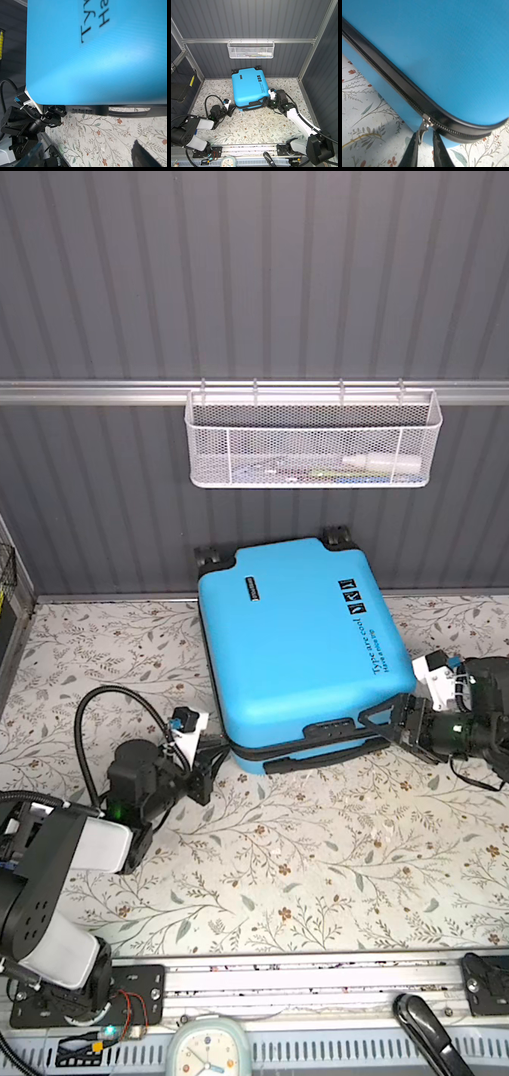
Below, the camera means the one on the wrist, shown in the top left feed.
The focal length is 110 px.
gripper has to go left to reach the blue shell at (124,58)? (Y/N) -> N
